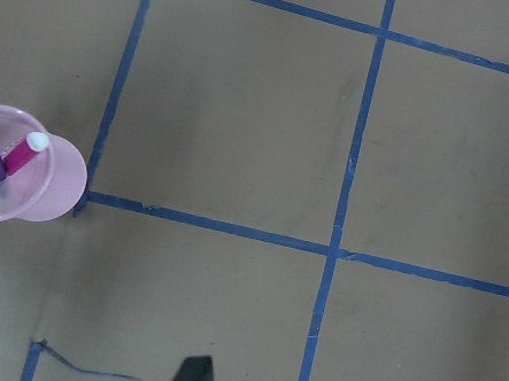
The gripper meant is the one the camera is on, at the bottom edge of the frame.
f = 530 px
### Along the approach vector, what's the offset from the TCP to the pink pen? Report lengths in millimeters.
257 millimetres

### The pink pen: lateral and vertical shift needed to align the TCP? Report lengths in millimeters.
241 millimetres left and 54 millimetres up

